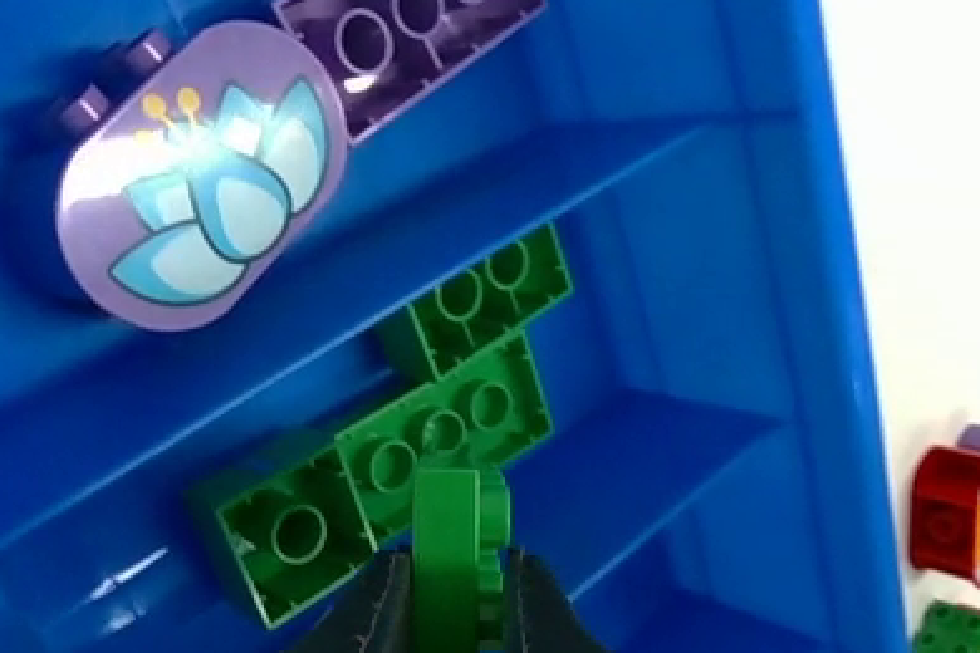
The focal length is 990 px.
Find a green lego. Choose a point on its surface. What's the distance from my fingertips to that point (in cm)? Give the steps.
Where the fingertips would meet: pixel (459, 574), depth ≈ 14.9 cm
Green lego: pixel (521, 280), depth ≈ 24.2 cm
Forward = object depth − fingertip depth = 24.2 − 14.9 = 9.3 cm
Right of the fingertips ≈ 1.1 cm
Down from the fingertips ≈ -6.0 cm
Distance = √(forward² + right² + down²) = √(9.3² + 1.1² + (-6.0)²) = 11.1 cm
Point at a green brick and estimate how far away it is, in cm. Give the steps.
Location: (285, 531)
Edges: (214, 566), (356, 495)
Apparent span = √((356 − 214)² + (566 − 495)²) = 159 px
Actual span ≈ 3.4 cm
Depth = focal length × actual span ÷ apparent span = 990 × 3.4 ÷ 159 = 21.2 cm
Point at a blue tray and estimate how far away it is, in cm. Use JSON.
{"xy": [1, 443], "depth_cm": 17.8}
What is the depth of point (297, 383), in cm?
23.3
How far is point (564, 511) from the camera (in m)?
0.255
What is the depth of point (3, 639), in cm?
12.6
